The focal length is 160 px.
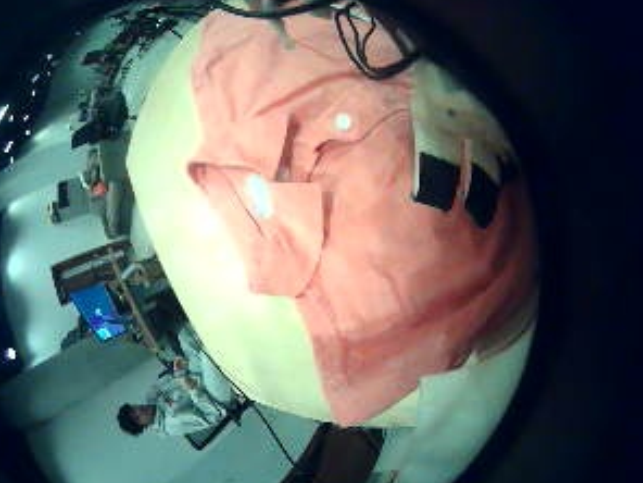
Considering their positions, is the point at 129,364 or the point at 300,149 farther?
the point at 129,364

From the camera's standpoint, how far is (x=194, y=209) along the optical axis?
0.178m

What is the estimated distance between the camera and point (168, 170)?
178mm

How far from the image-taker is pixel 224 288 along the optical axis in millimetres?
192

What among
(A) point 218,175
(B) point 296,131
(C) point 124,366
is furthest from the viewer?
(C) point 124,366

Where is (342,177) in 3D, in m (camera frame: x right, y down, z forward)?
(0.016, -0.045, 0.119)

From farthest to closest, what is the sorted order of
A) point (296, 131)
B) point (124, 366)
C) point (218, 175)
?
point (124, 366)
point (218, 175)
point (296, 131)

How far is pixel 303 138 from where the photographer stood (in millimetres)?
121

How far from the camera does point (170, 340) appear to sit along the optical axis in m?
1.041

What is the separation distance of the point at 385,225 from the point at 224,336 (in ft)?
0.978

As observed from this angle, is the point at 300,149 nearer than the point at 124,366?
Yes

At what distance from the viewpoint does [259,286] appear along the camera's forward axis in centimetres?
15.9

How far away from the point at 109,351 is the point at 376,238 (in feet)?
8.636

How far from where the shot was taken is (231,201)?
0.508 feet

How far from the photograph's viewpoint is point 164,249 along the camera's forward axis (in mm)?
232

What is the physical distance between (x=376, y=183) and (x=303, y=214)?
0.192 feet

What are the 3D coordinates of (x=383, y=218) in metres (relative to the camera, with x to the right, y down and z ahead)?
(0.043, -0.016, 0.119)

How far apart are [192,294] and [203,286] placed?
0.199 feet

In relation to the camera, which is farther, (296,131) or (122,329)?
(122,329)

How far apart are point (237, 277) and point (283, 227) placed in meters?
0.096

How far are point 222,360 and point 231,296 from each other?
0.215m

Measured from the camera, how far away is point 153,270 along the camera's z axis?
1476mm

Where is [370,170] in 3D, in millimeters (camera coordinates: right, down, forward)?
(35, -46, 111)
